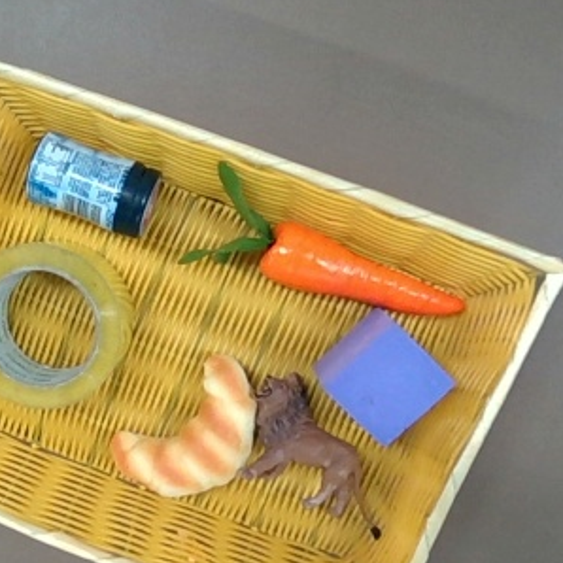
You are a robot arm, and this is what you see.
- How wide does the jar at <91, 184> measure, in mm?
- 44 millimetres
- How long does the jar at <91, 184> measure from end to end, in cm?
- 8.0 centimetres
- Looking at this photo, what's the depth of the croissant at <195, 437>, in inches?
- 20.2 inches
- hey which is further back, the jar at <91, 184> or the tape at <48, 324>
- The tape
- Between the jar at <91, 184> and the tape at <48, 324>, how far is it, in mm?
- 121 millimetres
